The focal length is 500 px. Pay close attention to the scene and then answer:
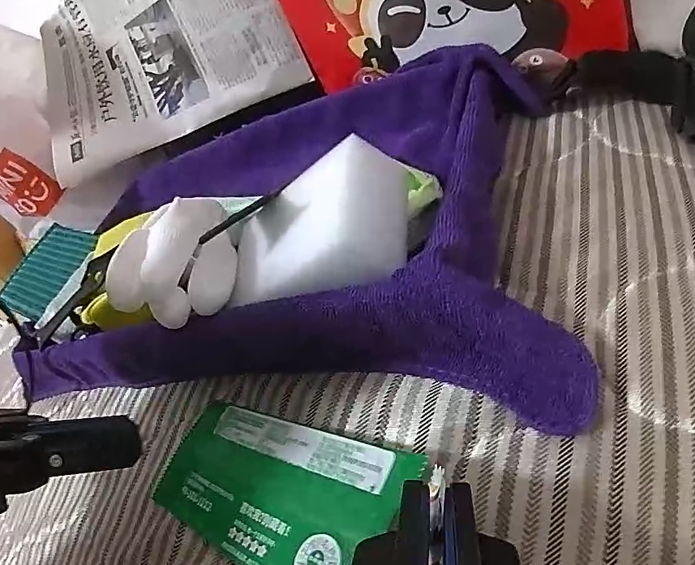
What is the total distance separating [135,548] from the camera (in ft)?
0.595

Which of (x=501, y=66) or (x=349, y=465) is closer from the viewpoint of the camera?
(x=349, y=465)

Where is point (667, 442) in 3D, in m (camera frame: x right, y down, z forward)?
(0.092, 0.044, 0.117)

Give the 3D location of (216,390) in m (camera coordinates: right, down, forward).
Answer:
(-0.062, 0.048, 0.226)

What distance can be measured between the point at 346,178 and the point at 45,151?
416 millimetres

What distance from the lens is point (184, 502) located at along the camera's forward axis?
183 millimetres

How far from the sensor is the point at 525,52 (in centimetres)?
28.4

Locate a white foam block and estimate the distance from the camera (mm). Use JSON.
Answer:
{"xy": [328, 222], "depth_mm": 161}

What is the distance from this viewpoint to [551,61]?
28.0cm

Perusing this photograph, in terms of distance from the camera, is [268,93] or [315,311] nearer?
[315,311]

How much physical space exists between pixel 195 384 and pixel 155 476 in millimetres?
50

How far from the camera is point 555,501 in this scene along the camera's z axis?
0.121 metres

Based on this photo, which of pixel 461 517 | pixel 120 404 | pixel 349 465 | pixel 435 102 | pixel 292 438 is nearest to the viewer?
pixel 461 517

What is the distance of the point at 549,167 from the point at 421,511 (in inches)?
7.75

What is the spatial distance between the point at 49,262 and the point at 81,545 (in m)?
0.231

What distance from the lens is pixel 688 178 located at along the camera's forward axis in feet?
0.625

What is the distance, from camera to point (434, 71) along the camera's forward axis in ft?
0.964

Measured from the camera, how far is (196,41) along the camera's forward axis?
0.371 meters
